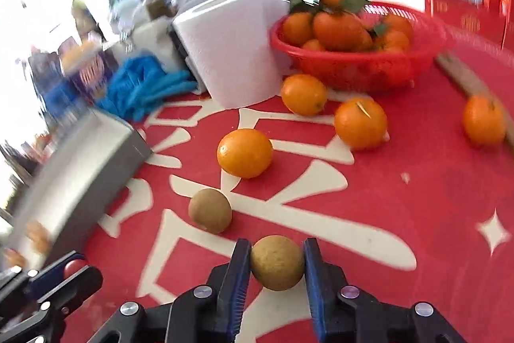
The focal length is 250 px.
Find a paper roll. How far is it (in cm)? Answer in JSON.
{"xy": [231, 46], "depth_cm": 17.4}
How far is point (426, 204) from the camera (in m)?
0.125
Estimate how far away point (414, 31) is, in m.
0.191
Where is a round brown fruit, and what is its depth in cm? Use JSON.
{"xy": [277, 264], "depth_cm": 10.2}
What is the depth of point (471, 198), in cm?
11.7
